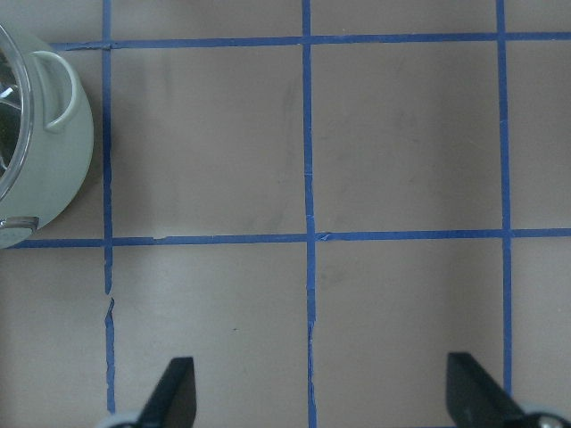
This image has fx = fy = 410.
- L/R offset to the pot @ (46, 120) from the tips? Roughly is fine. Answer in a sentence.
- Lining my fingers up with the pot takes a sideways move of 24 cm left.
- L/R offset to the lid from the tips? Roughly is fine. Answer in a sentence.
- Lining my fingers up with the lid takes a sideways move of 25 cm left.
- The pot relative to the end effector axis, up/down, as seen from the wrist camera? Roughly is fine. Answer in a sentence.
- In the gripper's frame, the pot sits relative to its pointing line, up or down, at 12 cm up.
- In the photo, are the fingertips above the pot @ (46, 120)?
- No.
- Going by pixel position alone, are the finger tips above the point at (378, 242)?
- No.
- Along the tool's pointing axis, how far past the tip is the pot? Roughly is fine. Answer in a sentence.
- Looking down the gripper's axis, the fingertips are behind the pot by 23 cm.
